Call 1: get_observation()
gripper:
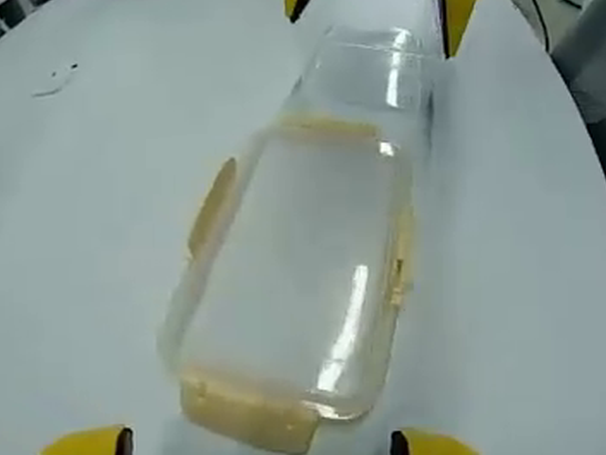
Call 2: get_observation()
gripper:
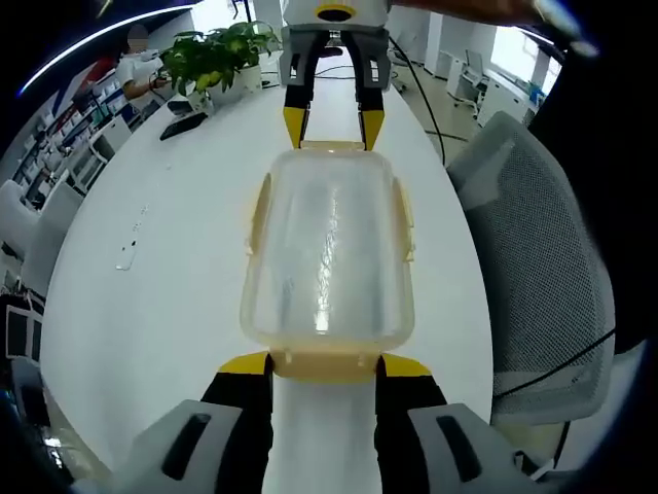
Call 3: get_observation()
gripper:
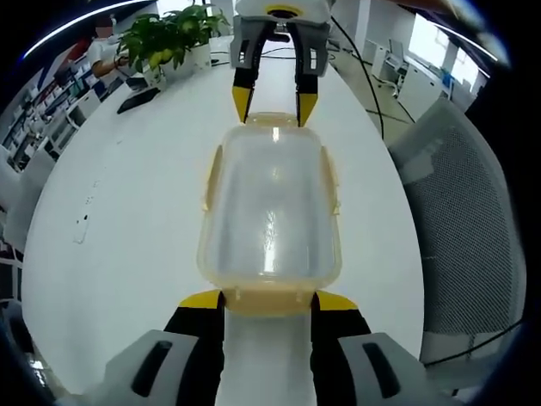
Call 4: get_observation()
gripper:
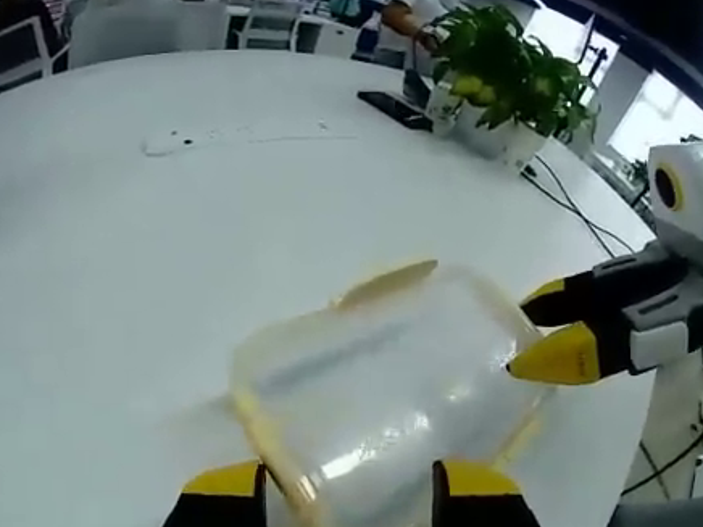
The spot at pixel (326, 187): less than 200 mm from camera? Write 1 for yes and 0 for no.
0
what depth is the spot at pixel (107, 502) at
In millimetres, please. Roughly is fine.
110
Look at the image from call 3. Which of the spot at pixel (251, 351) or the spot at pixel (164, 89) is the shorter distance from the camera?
spot at pixel (251, 351)
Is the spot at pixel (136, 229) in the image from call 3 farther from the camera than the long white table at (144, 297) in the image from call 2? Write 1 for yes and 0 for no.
0
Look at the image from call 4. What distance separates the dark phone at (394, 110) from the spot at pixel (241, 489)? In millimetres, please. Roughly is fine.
682
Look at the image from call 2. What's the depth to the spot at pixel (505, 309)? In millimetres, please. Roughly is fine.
225
